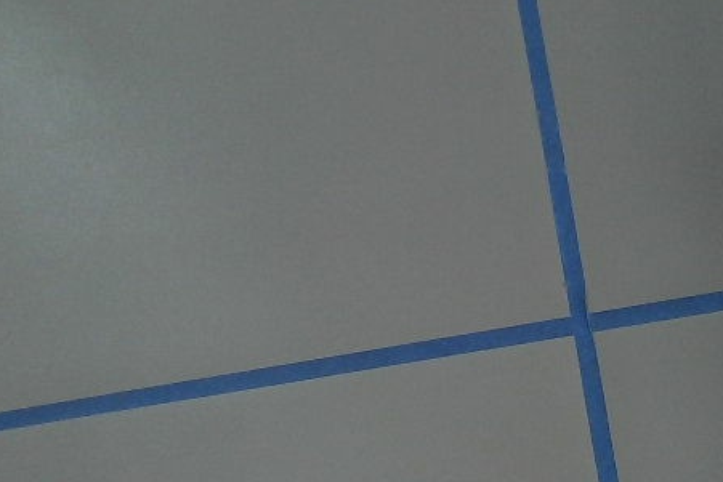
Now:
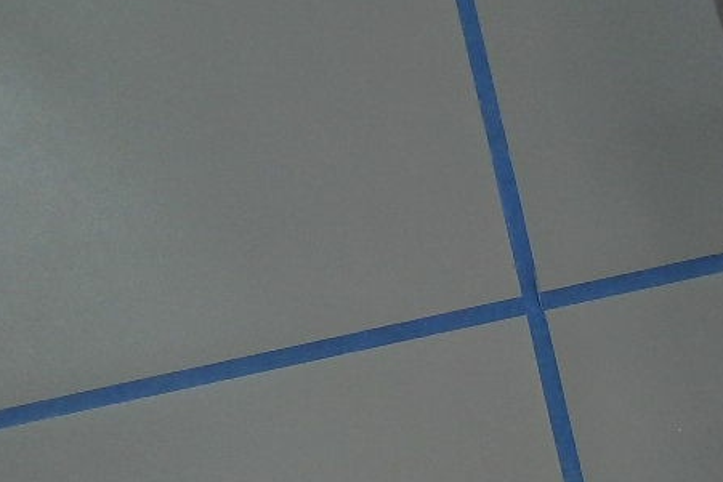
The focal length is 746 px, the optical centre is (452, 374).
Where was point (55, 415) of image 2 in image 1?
[102, 412]
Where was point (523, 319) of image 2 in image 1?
[570, 340]
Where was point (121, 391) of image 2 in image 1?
[167, 391]
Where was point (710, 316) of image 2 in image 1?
out of view
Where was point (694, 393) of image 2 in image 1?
out of view
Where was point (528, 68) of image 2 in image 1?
[590, 79]
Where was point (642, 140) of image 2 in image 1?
[703, 160]
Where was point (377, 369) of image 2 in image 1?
[421, 382]
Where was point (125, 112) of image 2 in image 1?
[178, 109]
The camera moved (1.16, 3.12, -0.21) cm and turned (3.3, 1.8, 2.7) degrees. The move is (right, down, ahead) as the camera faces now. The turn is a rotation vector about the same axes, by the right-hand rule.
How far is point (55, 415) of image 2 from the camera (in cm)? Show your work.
Same point in image 1: (102, 412)
Lens distortion: small
With the camera's turn undone = (102, 412) rotated by (-3.3, -1.8, -2.7) degrees = (74, 474)
Shift in y = 474 - 415 = 59 px
Pixels from centre = 474 - 374 = 100 px
Depth = (focal length · move down - pixels from centre · move ahead) / shift = (746 · 3.12 - 100 · (-0.21)) / 59 = (2327.52 - (-21)) / 59 = 2348.52 / 59 = 39.8 cm
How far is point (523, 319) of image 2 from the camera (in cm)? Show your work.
Same point in image 1: (570, 340)
Lens distortion: small
With the camera's turn undone = (570, 340) rotated by (-3.3, -1.8, -2.7) degrees = (545, 378)
Shift in y = 378 - 319 = 59 px
Pixels from centre = 378 - 374 = 4 px
Depth = (focal length · move down - pixels from centre · move ahead) / shift = (746 · 3.12 - 4 · (-0.21)) / 59 = (2327.52 - (-0.84)) / 59 = 2328.36 / 59 = 39.5 cm
